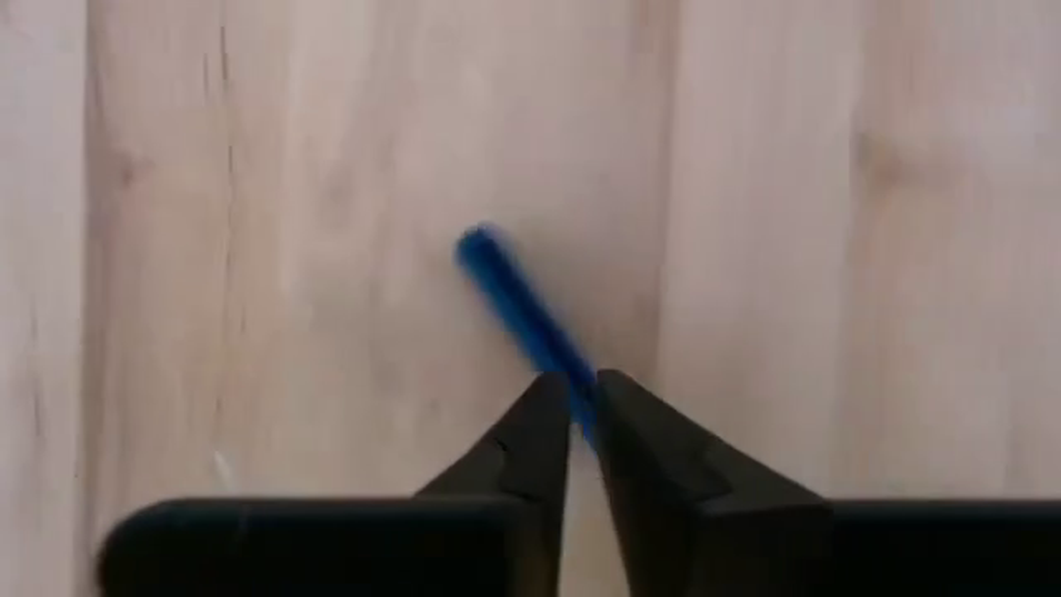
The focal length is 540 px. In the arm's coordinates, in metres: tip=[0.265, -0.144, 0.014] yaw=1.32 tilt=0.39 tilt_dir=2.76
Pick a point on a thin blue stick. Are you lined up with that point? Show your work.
Thin blue stick: at (518, 302)
Where the gripper would land: (571, 385)
Error right in the image: about -0.013 m
Error up in the image: about 0.020 m
Image right, in the arm's axes = (cos(yaw), sin(yaw)) = (cos(1.32), sin(1.32)) = (0.248, 0.969)
Image up, in the arm's axes = (-sin(yaw), cos(yaw)) = (-0.969, 0.248)
Move = error right * image right + error up * image up = -0.013 * (0.248, 0.969) + 0.020 * (-0.969, 0.248) = (-0.023, -0.008) m
Target = tip + move = (0.265, -0.144) + (-0.023, -0.008) = (0.242, -0.152) m
Distance to move = sqrt((-0.023)^2 + (-0.008)^2) = 0.024 m
Lined up (within 0.02 m)? 0.024 >= 0.02, so no
